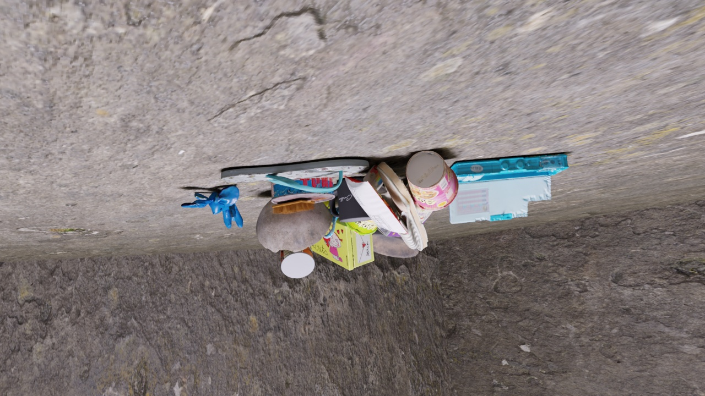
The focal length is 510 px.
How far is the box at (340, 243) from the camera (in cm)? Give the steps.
Edge pixels: (323, 238), (371, 262)
Physical span across the line of sight: about 14.1 cm
Span in pixels = sqrt((371 - 323)^2 + (262 - 238)^2) = 54 px
Depth = focal length * physical span / span in pixels = 510 * 14.1 / 54 = 133.2 cm
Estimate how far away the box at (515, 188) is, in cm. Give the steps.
Edge pixels: (451, 167), (567, 157)
Physical span across the line of sight: about 24.5 cm
Span in pixels = sqrt((567 - 451)^2 + (167 - 157)^2) = 116 px
Depth = focal length * physical span / span in pixels = 510 * 24.5 / 116 = 107.7 cm
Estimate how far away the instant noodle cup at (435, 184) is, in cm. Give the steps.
Edge pixels: (431, 150), (431, 210)
Physical span across the line of sight: about 11.0 cm
Span in pixels = 210 - 150 = 60 px
Depth = focal length * physical span / span in pixels = 510 * 11.0 / 60 = 93.5 cm
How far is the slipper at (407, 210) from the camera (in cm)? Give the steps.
Edge pixels: (386, 164), (417, 250)
Physical span across the line of sight: about 18.3 cm
Span in pixels = sqrt((417 - 386)^2 + (250 - 164)^2) = 91 px
Depth = focal length * physical span / span in pixels = 510 * 18.3 / 91 = 102.6 cm
